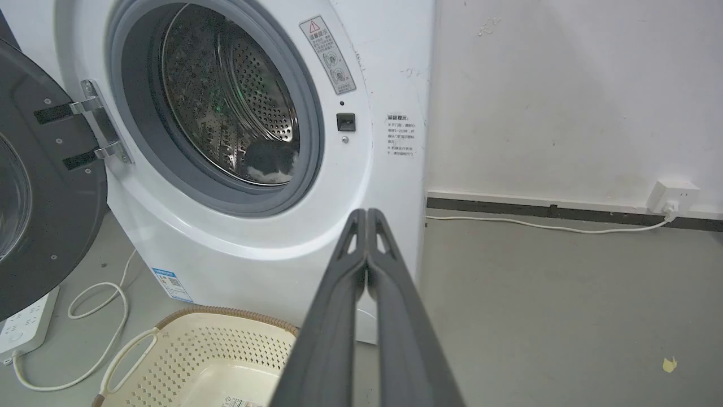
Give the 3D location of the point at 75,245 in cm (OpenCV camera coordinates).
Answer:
(-47.4, 7.6, 44.2)

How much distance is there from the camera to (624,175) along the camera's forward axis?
29.83 inches

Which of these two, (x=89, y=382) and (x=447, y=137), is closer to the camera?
(x=89, y=382)

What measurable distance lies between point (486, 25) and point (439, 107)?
223 millimetres

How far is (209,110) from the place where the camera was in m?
0.534

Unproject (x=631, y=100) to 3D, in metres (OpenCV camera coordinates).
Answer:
(0.691, -0.253, 0.668)

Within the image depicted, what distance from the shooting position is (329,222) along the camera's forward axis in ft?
1.399

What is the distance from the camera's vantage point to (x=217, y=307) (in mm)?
514

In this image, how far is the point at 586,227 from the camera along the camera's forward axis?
2.696ft

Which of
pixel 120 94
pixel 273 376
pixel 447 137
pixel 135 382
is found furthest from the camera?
pixel 447 137

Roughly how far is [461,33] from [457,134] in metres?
0.267

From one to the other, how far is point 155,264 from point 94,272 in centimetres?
45.3

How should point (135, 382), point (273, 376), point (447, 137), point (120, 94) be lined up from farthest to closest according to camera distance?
point (447, 137) → point (273, 376) → point (135, 382) → point (120, 94)

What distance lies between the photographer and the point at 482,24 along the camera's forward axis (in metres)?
0.678

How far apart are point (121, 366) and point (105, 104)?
557mm

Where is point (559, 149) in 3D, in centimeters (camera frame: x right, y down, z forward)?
(56.5, -14.4, 76.5)

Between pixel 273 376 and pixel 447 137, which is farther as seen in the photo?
pixel 447 137

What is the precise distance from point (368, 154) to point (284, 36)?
16.1 centimetres

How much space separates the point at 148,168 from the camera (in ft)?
1.566

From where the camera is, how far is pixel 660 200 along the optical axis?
74.0cm

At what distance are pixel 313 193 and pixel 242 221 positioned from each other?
0.163 meters

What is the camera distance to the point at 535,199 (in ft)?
2.800

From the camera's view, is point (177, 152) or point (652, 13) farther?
point (652, 13)
